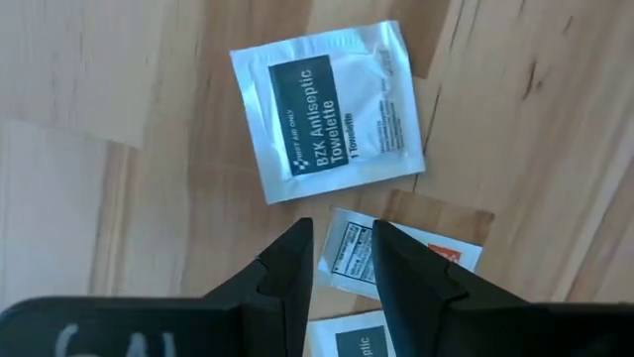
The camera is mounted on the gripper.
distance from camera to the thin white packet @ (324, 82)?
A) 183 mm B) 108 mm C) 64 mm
B)
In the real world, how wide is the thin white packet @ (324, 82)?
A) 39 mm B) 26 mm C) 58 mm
C)
